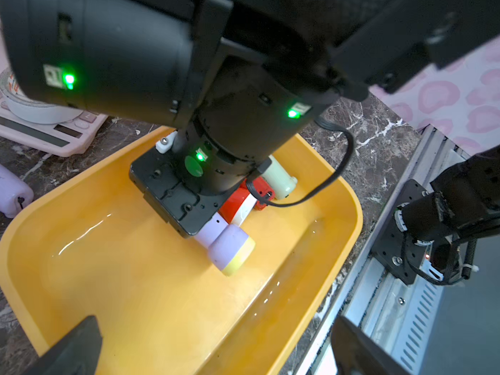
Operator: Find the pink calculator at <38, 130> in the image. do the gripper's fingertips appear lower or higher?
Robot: Lower.
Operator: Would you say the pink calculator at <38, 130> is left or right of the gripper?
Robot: Left.
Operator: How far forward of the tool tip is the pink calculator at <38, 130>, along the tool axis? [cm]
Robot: Approx. 23.0 centimeters.
